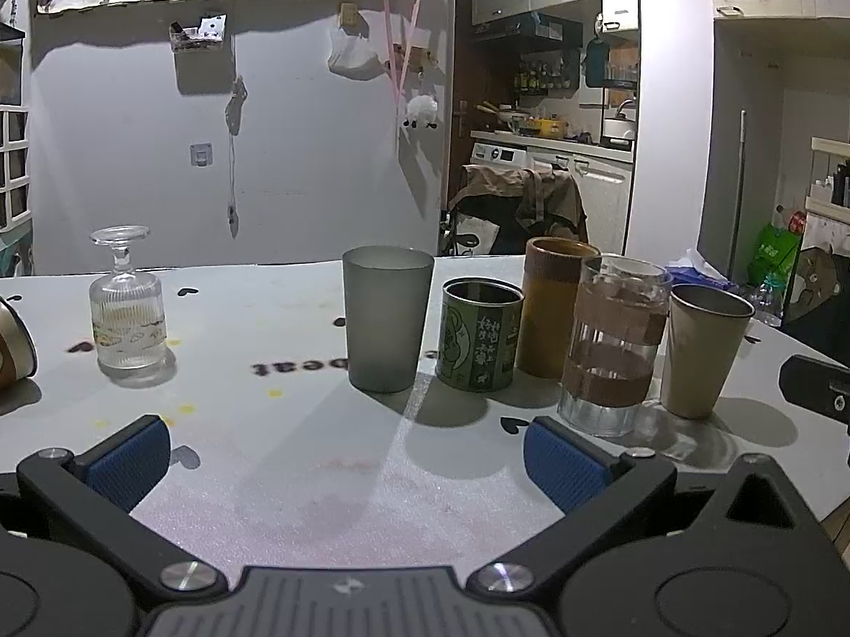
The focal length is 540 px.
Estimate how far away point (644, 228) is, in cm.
197.6
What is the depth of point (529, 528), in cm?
29.2
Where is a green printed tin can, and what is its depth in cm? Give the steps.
Pixel: (482, 310)
Endpoints: (440, 330), (517, 339)
Span in the image = sqrt((517 - 440)**2 + (339 - 330)**2) = 78 px
Physical span ~ 6.8 cm
Distance from the camera = focal length * physical span / span in the image = 540 * 6.8 / 78 = 47.1 cm
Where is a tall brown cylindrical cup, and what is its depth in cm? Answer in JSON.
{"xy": [554, 262], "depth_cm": 44.7}
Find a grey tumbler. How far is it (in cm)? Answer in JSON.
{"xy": [385, 281], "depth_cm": 41.3}
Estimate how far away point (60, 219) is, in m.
1.255
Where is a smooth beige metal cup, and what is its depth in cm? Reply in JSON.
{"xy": [709, 321], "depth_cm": 36.1}
